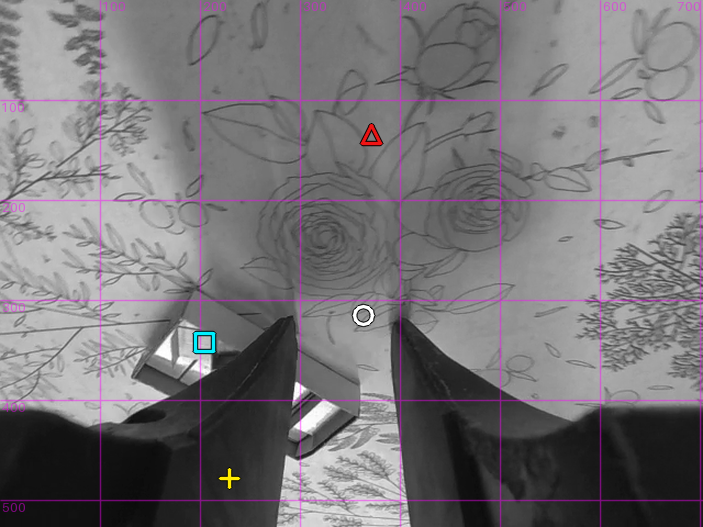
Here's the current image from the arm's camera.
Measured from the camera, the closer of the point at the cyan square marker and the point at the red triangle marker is the point at the red triangle marker.
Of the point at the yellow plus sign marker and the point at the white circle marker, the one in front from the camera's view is the point at the yellow plus sign marker.
